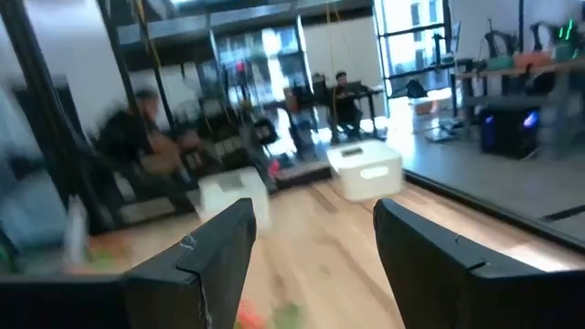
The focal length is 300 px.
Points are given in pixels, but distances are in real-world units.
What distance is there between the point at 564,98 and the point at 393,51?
70.12 inches

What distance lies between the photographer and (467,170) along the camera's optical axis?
2.829 metres

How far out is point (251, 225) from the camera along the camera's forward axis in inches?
3.97

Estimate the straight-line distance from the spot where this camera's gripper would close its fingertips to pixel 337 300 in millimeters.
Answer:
293

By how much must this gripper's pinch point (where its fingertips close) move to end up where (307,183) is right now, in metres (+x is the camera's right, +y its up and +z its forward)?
(0.034, -0.036, 0.689)

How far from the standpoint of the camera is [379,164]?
0.604m

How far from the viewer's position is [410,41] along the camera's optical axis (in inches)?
147.42

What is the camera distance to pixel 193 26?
9.230ft

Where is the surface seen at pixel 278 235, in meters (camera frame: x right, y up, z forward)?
(-0.023, -0.132, 0.543)

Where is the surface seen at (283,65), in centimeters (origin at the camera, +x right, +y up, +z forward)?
(-7.7, 105.1, 321.3)

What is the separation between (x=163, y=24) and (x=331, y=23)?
1801 millimetres

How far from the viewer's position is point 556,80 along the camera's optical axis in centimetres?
262.9

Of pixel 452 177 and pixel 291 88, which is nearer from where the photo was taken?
pixel 452 177

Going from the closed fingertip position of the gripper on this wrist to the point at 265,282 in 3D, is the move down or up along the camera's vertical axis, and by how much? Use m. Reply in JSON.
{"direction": "down", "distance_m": 0.149}

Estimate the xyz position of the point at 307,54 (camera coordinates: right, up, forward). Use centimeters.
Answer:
(18.7, 122.1, 335.1)

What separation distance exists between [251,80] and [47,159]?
259.8cm

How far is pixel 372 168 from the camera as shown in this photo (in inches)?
23.85

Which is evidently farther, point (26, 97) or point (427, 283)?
point (26, 97)

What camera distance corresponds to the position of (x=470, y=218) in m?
0.474

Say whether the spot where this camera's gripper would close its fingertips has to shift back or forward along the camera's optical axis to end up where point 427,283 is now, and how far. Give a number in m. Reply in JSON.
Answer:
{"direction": "back", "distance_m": 0.036}

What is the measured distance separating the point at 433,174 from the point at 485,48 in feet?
5.655

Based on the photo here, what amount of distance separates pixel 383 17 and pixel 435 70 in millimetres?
1002

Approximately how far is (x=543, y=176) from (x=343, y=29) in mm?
2444

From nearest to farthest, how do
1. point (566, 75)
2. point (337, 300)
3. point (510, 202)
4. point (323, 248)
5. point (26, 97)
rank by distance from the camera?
point (337, 300)
point (323, 248)
point (26, 97)
point (510, 202)
point (566, 75)

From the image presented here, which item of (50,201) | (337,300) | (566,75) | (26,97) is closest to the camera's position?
(337,300)

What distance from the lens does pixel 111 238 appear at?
2.223 feet

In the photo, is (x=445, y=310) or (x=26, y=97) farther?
(x=26, y=97)
